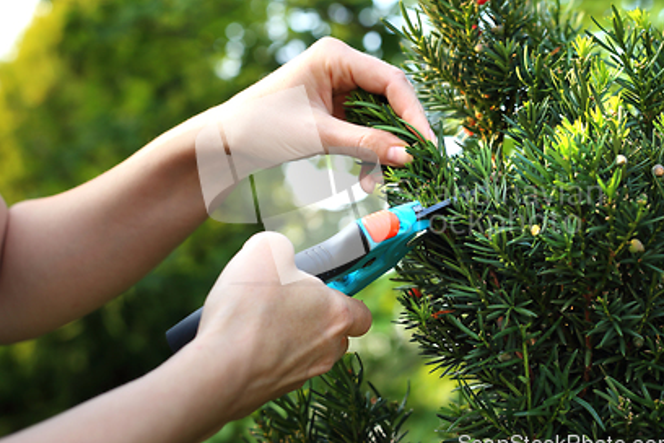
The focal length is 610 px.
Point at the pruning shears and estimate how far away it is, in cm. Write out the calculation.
Position in the image: (349, 254)
Opposite edges: (170, 342), (449, 206)
Span in the image = √((449 - 170)² + (342 - 206)²) = 310 px
True span ≈ 19.5 cm
Depth = focal length · true span / span in the image = 610 · 19.5 / 310 = 38.4 cm
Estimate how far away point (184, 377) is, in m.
0.33
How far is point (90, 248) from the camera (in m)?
0.57
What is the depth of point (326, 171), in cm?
41.4
